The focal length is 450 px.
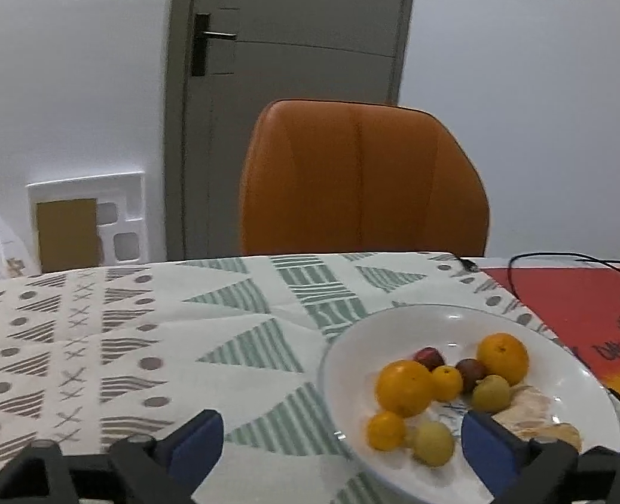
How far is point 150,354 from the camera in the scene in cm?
32.0

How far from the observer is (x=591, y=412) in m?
0.249

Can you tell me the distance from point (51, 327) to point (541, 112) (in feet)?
3.697

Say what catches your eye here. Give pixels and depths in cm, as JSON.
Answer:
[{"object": "grey door", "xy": [289, 61], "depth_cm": 153.2}, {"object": "white plate", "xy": [558, 384], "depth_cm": 28.6}, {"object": "yellow-green fruit", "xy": [434, 442], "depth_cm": 23.4}, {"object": "orange chair", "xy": [361, 175], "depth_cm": 78.8}]

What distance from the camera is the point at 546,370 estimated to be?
0.299 meters

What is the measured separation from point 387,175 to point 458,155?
14.6 centimetres

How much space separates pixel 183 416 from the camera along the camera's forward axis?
0.262m

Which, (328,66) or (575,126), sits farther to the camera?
(328,66)

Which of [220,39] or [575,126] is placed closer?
[575,126]

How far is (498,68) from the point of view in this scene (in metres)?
1.132

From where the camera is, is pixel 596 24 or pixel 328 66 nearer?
pixel 596 24

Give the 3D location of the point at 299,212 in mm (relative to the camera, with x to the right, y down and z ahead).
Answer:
(-16, -63, 699)

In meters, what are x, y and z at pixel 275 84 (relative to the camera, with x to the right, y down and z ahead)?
(-0.133, -0.618, 1.554)

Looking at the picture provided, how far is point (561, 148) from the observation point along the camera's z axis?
94.5cm

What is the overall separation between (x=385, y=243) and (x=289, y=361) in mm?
524

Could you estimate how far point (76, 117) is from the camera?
139.0 centimetres

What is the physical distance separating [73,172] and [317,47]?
0.996 meters

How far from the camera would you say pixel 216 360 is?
320 mm
